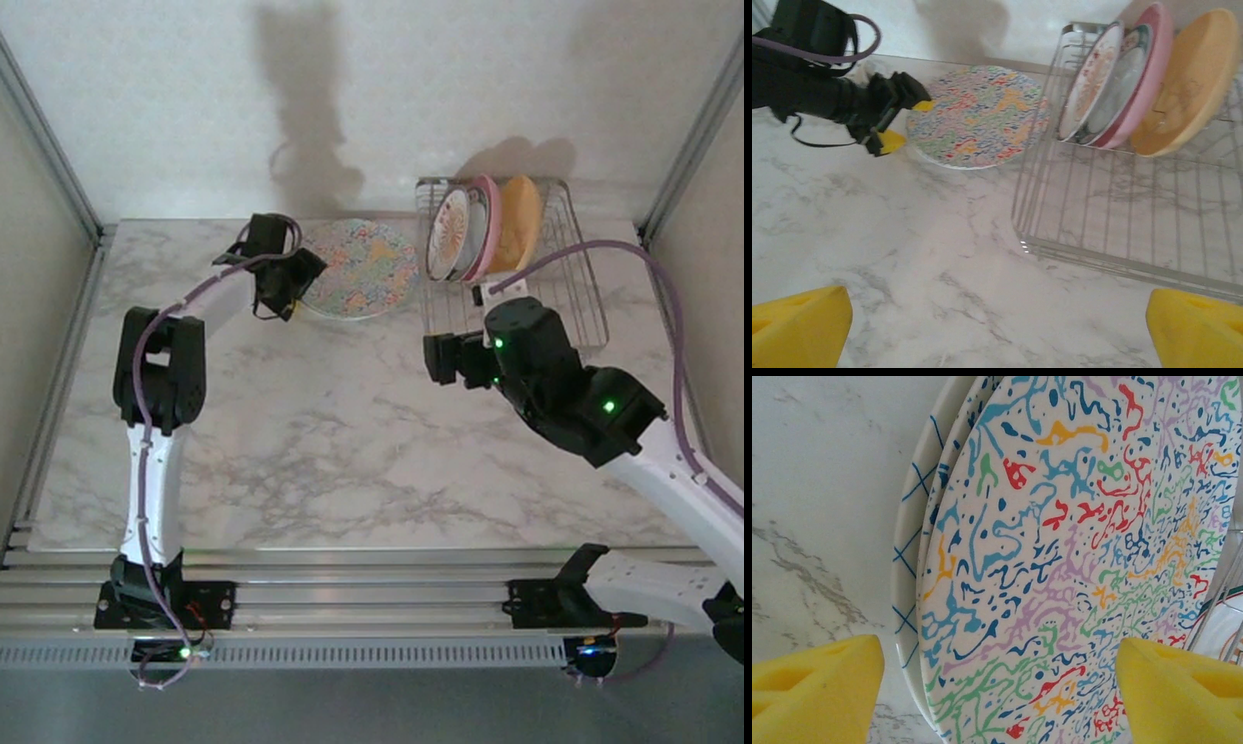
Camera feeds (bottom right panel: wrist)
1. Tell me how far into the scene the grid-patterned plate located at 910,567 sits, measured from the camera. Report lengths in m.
It's about 0.092m away.
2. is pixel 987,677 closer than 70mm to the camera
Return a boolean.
False
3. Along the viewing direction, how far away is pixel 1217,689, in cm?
Its depth is about 7.1cm.
